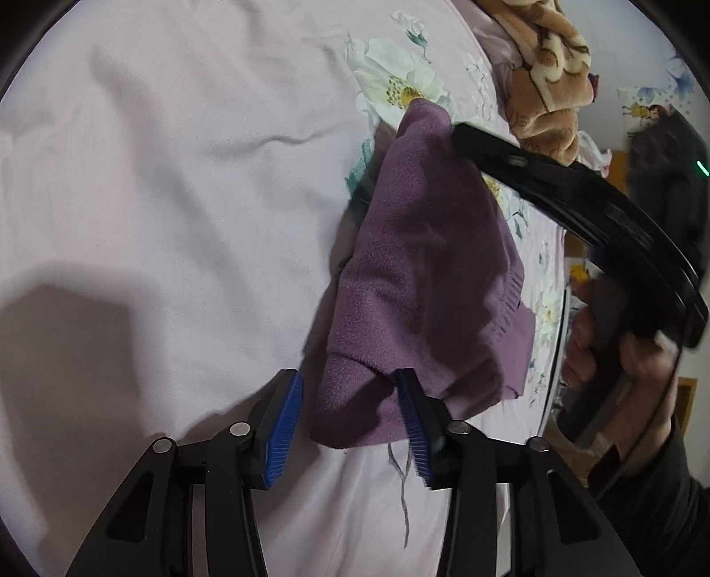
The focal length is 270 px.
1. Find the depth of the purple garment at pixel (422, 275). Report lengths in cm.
13.1 centimetres.
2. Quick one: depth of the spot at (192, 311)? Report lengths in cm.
8.5 centimetres.
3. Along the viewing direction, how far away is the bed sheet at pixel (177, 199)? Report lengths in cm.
7.7 centimetres.
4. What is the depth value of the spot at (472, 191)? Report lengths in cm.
12.9 centimetres.
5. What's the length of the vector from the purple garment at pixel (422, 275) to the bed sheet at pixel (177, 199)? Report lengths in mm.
113 millimetres.
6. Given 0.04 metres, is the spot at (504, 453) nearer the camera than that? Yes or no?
No.
